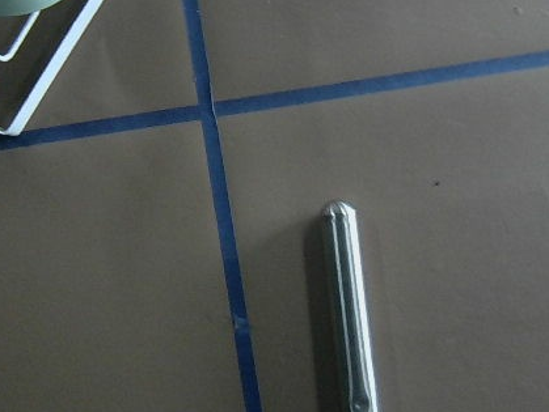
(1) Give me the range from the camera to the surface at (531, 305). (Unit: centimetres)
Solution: About 38.0 centimetres.
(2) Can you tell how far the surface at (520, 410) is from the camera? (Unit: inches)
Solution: About 15.0 inches.
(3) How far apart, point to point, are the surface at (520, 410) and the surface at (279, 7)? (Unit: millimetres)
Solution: About 296 millimetres.
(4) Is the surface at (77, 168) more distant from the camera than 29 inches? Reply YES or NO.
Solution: NO.
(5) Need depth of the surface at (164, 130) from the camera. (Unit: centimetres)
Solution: About 38.9 centimetres.
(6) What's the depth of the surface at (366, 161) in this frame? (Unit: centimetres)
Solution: About 38.3 centimetres.
